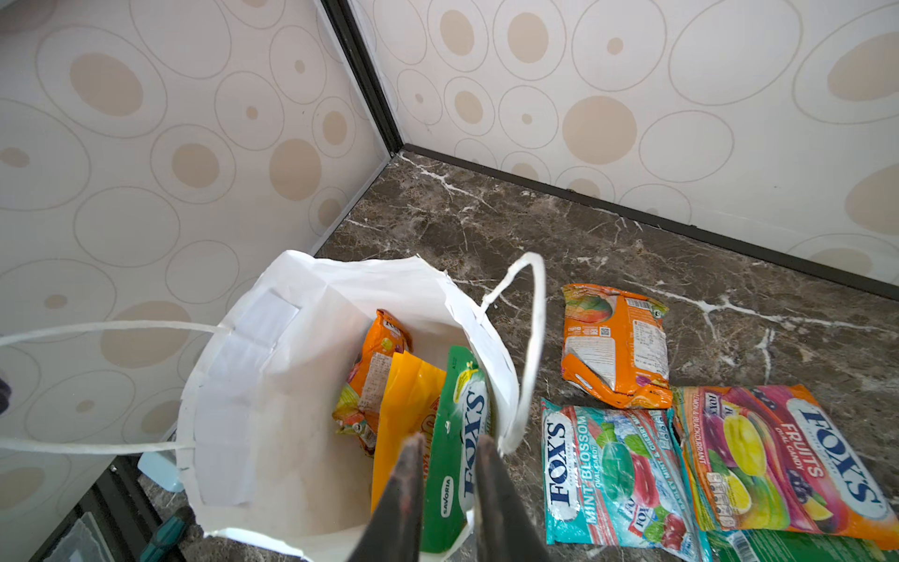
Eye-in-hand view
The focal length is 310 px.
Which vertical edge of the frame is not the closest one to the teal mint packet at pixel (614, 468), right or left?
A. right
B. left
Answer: B.
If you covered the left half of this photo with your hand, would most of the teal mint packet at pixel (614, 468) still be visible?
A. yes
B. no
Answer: A.
